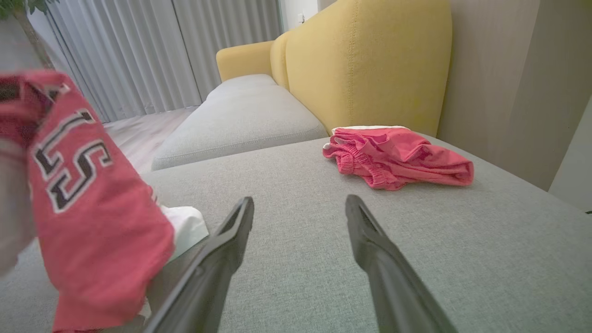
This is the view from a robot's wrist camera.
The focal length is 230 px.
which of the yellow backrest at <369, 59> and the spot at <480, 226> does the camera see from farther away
The yellow backrest at <369, 59>.

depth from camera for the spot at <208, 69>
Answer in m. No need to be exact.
3.3 meters.

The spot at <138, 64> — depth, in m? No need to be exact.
3.1 meters.

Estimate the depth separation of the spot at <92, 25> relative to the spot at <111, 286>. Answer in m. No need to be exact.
2.6 meters.

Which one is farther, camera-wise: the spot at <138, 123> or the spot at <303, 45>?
The spot at <138, 123>.

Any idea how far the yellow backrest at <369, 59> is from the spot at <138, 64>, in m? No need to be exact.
3.7 meters.

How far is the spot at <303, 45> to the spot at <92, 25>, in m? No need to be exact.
3.5 meters.

